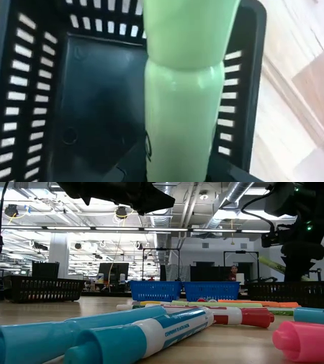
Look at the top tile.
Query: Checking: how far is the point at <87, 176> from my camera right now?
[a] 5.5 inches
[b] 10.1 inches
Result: [a] 5.5 inches
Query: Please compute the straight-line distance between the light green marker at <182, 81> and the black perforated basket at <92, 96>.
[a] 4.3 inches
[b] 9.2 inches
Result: [a] 4.3 inches
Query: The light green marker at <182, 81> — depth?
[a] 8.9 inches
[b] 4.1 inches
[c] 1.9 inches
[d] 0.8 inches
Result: [c] 1.9 inches
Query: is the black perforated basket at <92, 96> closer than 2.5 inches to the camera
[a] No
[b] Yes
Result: [a] No
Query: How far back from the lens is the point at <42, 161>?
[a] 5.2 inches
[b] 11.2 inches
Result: [a] 5.2 inches
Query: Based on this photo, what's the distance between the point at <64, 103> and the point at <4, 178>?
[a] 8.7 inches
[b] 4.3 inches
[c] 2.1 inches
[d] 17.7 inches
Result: [c] 2.1 inches
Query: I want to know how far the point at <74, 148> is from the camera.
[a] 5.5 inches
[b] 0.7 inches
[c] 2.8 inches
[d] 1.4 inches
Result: [a] 5.5 inches
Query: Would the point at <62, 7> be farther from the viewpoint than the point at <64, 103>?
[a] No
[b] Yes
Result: [a] No
